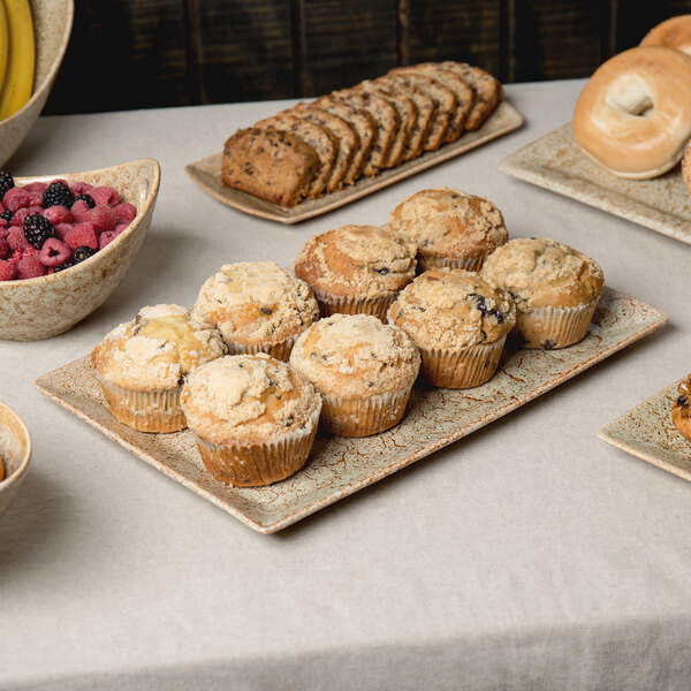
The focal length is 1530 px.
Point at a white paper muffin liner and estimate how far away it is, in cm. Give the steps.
Position in the image: (259, 456)
Endpoints: (206, 469), (313, 441)
Size in the image = sqrt((313 - 206)^2 + (469 - 441)^2) = 111 px
True size: about 6.3 cm
Distance from the camera = focal length * true size / size in the image = 1530 * 6.3 / 111 = 86.8 cm
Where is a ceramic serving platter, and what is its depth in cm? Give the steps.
Position in the image: (363, 454)
Endpoints: (142, 458), (662, 320)
Size in the image = sqrt((662 - 142)^2 + (458 - 320)^2) = 538 px
True size: about 32.2 cm
Distance from the camera = focal length * true size / size in the image = 1530 * 32.2 / 538 = 91.6 cm
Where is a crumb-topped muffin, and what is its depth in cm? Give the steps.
Position in the image: (251, 418)
Endpoints: (196, 370), (303, 464)
Size in the image = sqrt((303 - 196)^2 + (464 - 370)^2) = 142 px
True size: about 8.0 cm
Distance from the camera = focal length * true size / size in the image = 1530 * 8.0 / 142 = 86.2 cm
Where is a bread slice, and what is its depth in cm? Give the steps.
Position in the image: (270, 165)
Endpoints: (223, 152), (313, 176)
Size in the image = sqrt((313 - 223)^2 + (176 - 152)^2) = 93 px
True size: about 7.3 cm
Distance from the camera = focal length * true size / size in the image = 1530 * 7.3 / 93 = 120.1 cm
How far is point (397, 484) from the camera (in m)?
0.89
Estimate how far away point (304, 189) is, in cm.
119.7
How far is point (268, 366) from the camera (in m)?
0.88
